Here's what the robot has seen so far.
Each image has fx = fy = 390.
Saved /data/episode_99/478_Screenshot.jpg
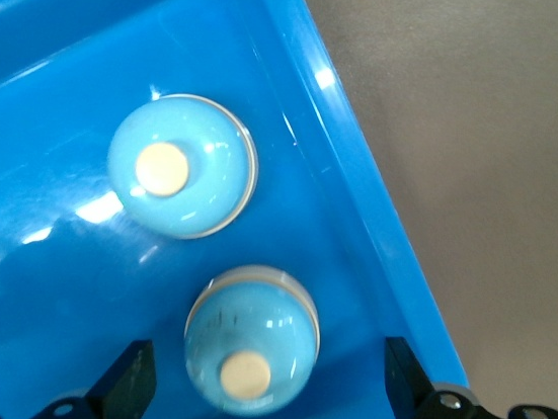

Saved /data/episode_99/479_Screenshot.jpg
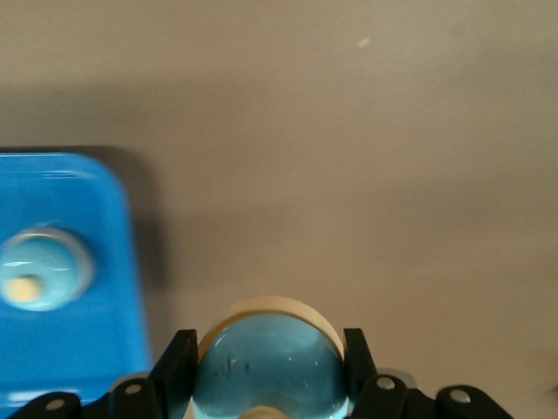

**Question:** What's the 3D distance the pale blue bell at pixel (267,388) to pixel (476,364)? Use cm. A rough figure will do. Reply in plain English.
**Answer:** The 3D distance between the pale blue bell at pixel (267,388) and pixel (476,364) comes to 34 centimeters.

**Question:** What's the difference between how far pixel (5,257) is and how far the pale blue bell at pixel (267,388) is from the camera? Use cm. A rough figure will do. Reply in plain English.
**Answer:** From the camera, pixel (5,257) is more distant than the pale blue bell at pixel (267,388) by 16 centimeters.

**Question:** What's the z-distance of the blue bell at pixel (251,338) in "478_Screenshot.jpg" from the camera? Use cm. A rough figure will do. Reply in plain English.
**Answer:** The camera is separated from the blue bell at pixel (251,338) in "478_Screenshot.jpg" by 16 centimeters.

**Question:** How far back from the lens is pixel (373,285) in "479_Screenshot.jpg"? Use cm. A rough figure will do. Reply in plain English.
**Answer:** Looking through the camera, pixel (373,285) in "479_Screenshot.jpg" is about 35 centimeters away.

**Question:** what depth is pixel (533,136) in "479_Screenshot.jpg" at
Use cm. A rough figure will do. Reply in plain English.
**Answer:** Pixel (533,136) in "479_Screenshot.jpg" has a depth from the camera of 31 centimeters.

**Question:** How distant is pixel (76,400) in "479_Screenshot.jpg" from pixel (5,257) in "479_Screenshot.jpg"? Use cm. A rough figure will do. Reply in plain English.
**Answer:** Pixel (76,400) in "479_Screenshot.jpg" lies at a distance from pixel (5,257) in "479_Screenshot.jpg" of about 23 centimeters.

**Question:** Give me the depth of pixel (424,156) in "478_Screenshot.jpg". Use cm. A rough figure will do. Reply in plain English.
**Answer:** The depth of pixel (424,156) in "478_Screenshot.jpg" is 18 centimeters.

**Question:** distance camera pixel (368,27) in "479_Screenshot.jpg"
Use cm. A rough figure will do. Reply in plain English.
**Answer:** The distance between the camera and pixel (368,27) in "479_Screenshot.jpg" comes out to 28 centimeters.

